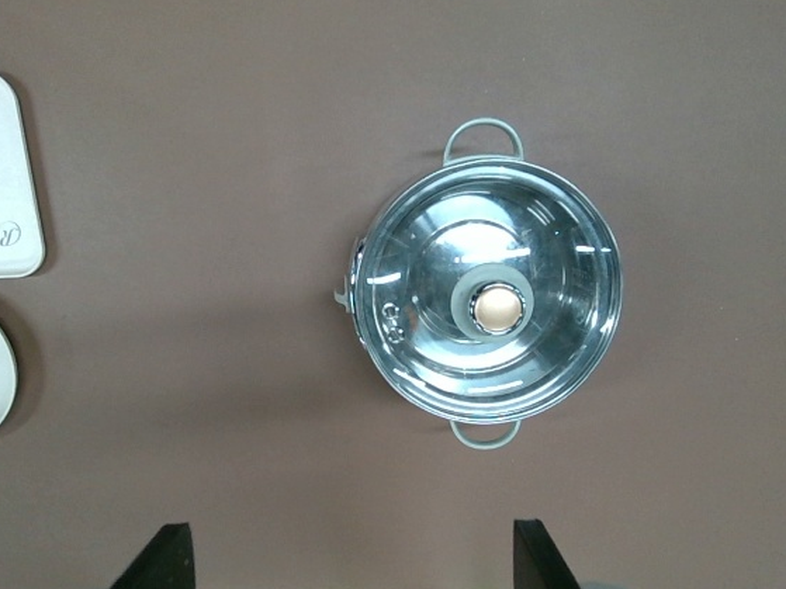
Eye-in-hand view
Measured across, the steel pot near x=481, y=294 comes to 24.5 cm.
